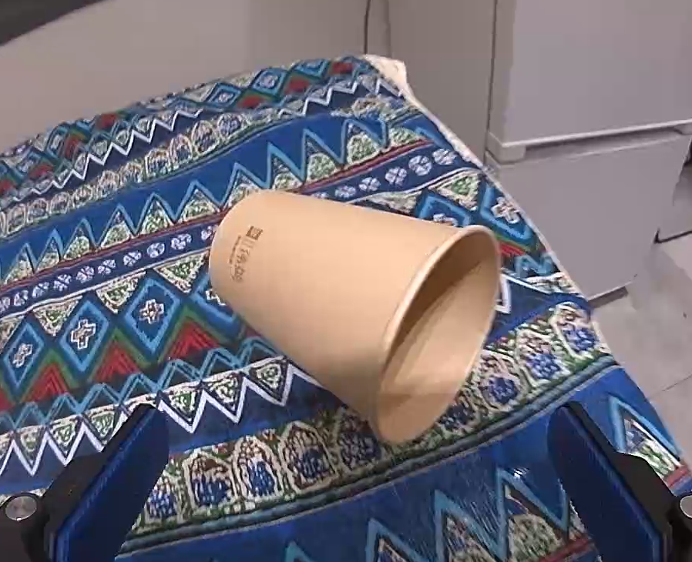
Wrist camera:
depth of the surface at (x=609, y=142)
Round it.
69 centimeters.
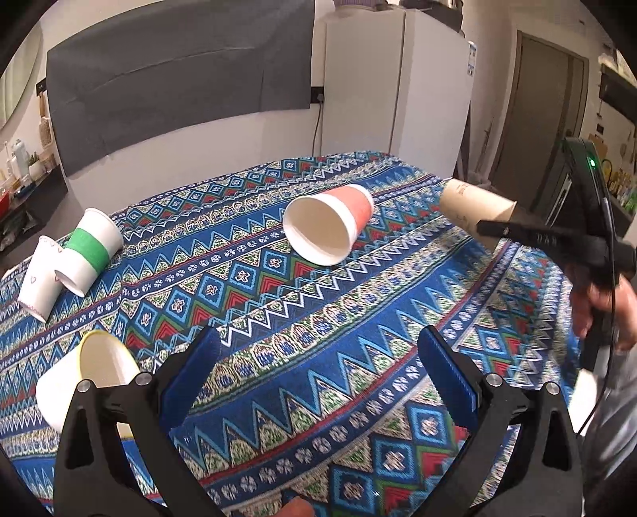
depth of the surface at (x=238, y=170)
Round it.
103 centimeters.
